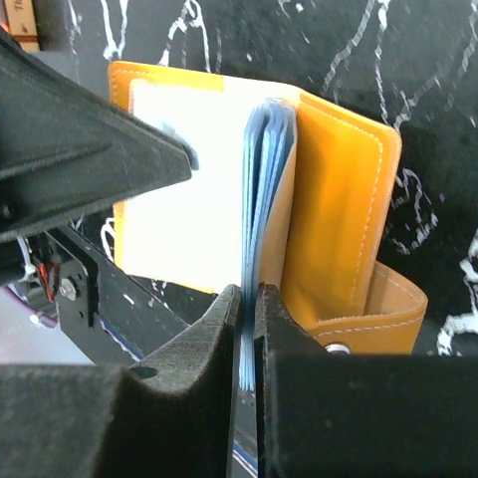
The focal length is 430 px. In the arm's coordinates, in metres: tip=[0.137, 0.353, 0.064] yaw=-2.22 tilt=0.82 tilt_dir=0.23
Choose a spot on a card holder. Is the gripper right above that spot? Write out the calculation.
Card holder: pixel (354, 303)
Spot straight below the gripper: (291, 270)
Error right in the image ≈ 0.029 m
Error up in the image ≈ -0.003 m
Image right, in the arm's axes = (cos(yaw), sin(yaw)) = (cos(-2.22), sin(-2.22)) = (-0.605, -0.797)
Image up, in the arm's axes = (-sin(yaw), cos(yaw)) = (0.797, -0.605)
Move = error right * image right + error up * image up = 0.029 * (-0.605, -0.797) + (-0.003) * (0.797, -0.605) = (-0.020, -0.021) m
Goal = tip + move = (0.137, 0.353) + (-0.020, -0.021) = (0.117, 0.332) m
Length of the move = sqrt((-0.020)^2 + (-0.021)^2) = 0.029 m
Lined up (within 0.02 m)? 0.029 >= 0.02, so no
